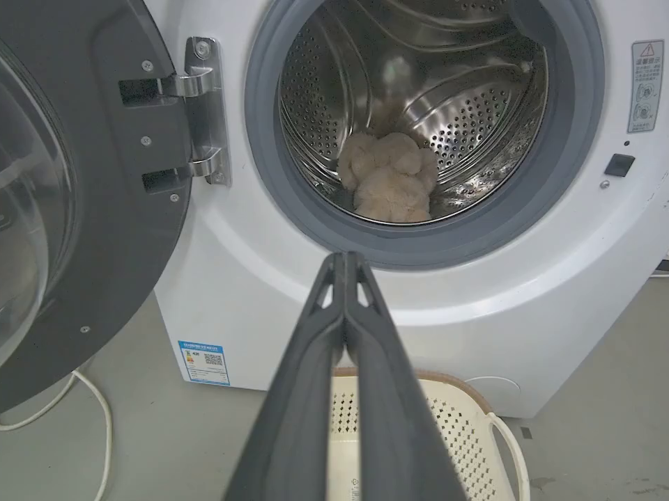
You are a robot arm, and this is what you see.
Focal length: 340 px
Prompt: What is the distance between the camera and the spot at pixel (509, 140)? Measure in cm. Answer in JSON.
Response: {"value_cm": 66.6}

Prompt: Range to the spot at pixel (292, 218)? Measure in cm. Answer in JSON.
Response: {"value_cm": 39.6}

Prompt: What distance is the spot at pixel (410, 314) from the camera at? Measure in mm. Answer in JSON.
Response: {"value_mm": 457}

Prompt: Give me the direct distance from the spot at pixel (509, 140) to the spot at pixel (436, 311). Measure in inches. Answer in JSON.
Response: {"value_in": 17.1}

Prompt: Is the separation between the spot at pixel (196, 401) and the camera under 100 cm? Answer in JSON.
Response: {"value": true}

